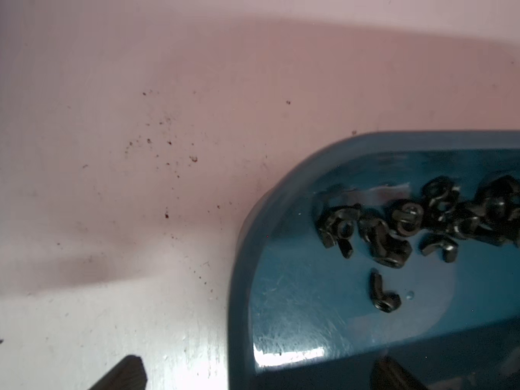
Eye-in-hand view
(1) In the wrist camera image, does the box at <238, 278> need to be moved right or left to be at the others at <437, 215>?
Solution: Right.
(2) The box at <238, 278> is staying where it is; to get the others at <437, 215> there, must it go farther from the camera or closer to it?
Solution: Closer.
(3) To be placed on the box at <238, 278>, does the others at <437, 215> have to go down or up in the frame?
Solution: Down.
